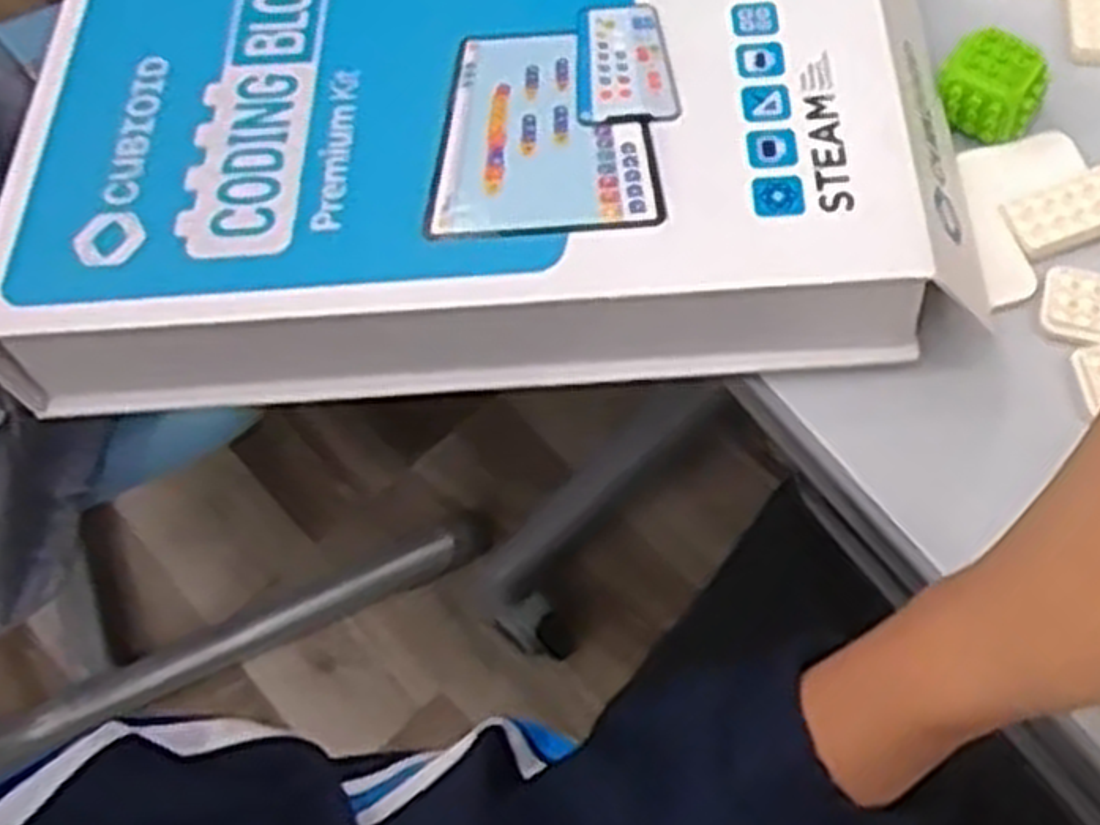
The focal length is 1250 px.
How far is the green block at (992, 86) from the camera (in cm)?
47.7
